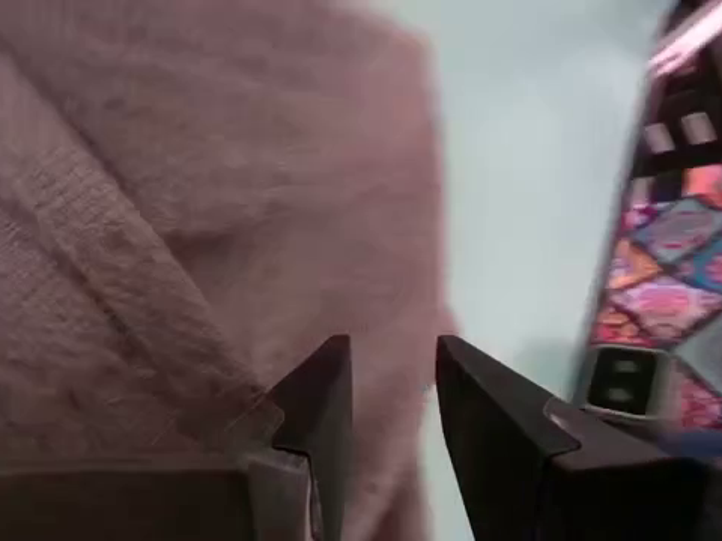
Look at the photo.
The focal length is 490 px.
depth from camera for the surface at <620, 187>
Roughly is fine. Reply in plain English. In this image, the depth of the surface at <620, 187> is roughly 37 cm.
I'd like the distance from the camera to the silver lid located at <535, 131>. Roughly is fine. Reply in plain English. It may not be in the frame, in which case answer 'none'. none
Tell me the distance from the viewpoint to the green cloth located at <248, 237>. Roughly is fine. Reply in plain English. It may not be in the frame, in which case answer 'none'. none
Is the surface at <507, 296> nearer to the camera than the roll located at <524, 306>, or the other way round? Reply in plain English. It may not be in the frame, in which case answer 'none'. none
